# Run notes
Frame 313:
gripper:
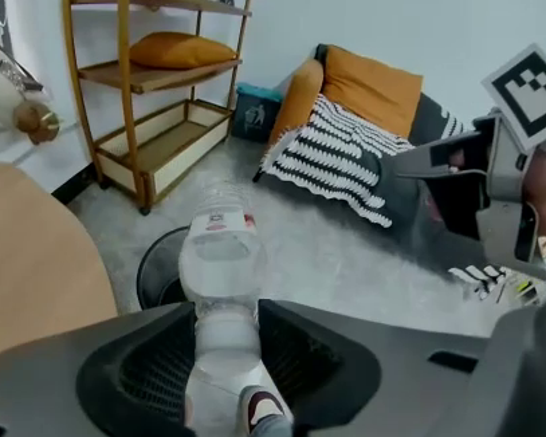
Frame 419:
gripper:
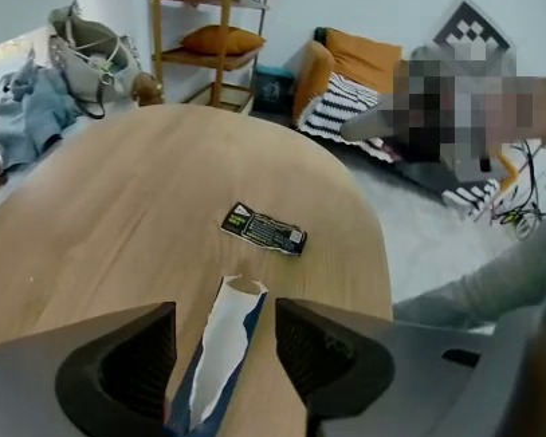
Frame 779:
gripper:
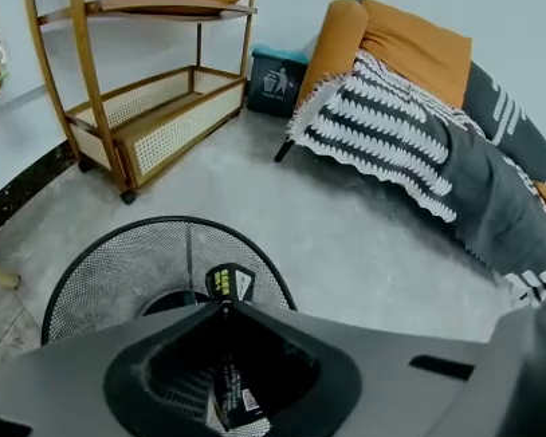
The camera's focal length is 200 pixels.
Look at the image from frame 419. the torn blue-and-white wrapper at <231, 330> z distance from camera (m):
0.132
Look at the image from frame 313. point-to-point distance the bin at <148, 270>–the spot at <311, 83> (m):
0.687
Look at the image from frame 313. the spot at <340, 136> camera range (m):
0.716
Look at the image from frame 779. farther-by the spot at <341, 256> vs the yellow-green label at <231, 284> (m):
0.467
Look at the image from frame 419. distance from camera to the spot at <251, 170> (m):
0.276
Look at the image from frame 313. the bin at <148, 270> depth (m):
0.337
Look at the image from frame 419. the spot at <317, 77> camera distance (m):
0.822
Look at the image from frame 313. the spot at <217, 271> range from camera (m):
0.101
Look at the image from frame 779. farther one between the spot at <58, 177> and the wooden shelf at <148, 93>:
wooden shelf at <148, 93>
